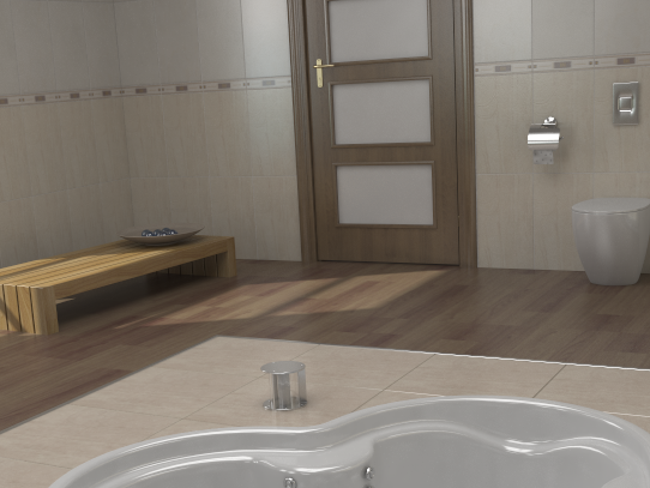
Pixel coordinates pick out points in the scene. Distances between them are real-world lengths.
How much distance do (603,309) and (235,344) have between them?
63.2 inches

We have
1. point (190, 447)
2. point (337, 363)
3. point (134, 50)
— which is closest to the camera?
point (190, 447)

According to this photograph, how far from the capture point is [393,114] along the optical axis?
232 inches

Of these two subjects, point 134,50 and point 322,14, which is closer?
point 322,14

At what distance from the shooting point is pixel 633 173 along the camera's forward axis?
5.35 meters

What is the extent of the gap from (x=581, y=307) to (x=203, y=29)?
113 inches

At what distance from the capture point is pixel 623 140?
210 inches

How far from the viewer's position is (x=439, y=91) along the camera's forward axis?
5.74 metres

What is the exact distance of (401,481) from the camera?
3406 millimetres

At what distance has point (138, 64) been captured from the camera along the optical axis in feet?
21.5

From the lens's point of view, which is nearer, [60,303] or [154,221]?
[60,303]

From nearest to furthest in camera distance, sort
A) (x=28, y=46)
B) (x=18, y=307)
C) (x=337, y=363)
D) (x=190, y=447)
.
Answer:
(x=190, y=447)
(x=337, y=363)
(x=18, y=307)
(x=28, y=46)

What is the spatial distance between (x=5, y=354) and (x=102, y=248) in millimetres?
1392

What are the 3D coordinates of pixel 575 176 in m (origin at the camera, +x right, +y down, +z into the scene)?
(1.25, -0.33, 5.48)

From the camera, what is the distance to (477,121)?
566cm

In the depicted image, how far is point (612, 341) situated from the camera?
13.6 ft

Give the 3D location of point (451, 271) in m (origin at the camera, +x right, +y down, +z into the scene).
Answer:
(0.67, 0.15, 5.72)

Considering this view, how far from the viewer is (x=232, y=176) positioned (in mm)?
6397

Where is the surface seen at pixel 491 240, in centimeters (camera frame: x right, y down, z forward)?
(88, -2, 573)

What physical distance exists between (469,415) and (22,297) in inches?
90.4

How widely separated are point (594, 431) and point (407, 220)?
281 cm

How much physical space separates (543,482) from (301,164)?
3145 mm

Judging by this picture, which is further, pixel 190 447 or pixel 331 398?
pixel 331 398
